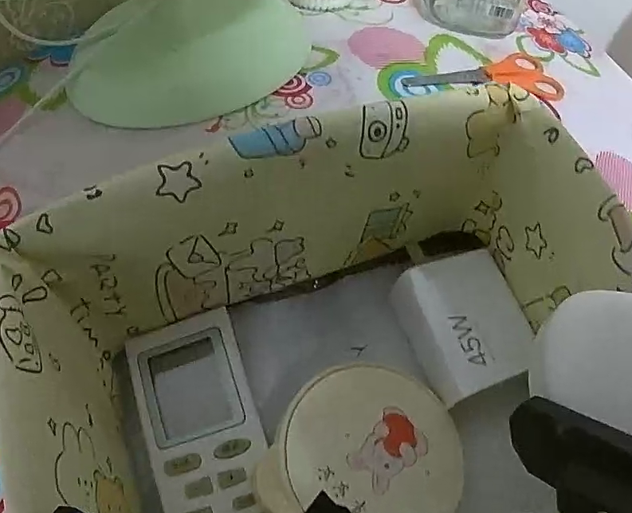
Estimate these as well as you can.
1. what depth is the pale yellow fabric box located at [273, 155] at
Answer in meters. Leave out the unit.
0.144
2. What is the Euclidean distance between the green desk fan located at [185, 54] and the pale yellow fabric box located at [273, 155]? Answer in meters. Leave out the unit.
0.190
3. How far is the spot at pixel [276, 268] from where the picture was taken? Answer in meters. Leave out the unit.
0.185
4. please estimate depth for the round cream case located at [368, 453]
Answer in meters. Leave out the unit.
0.157
5. Which is the closer of the two, the white remote control located at [221, 477] or the white charger block located at [463, 317]?
white remote control
6. Need depth of the spot at pixel [44, 145] from the camera. Answer in meters. Leave out the unit.
0.278
